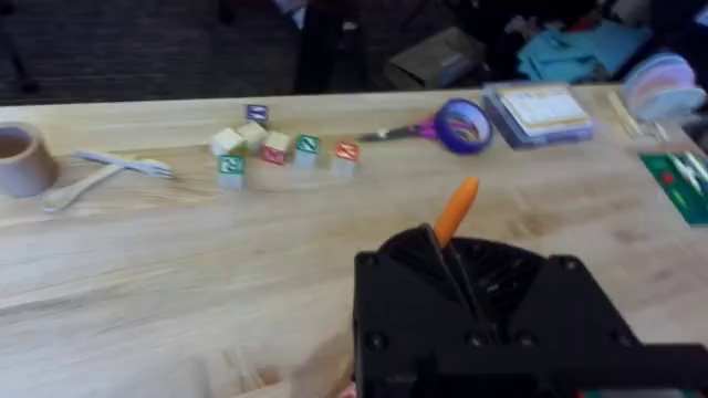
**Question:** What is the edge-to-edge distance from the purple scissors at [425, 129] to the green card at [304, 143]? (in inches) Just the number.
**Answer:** 3.1

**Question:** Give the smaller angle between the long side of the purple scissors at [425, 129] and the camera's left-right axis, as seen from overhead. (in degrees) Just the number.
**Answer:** 14

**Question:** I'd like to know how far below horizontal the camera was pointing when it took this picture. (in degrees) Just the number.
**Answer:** 55

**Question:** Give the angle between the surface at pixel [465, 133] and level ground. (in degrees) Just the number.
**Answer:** 13

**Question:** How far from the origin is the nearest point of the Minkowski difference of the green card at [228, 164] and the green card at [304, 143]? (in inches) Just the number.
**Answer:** 2.9

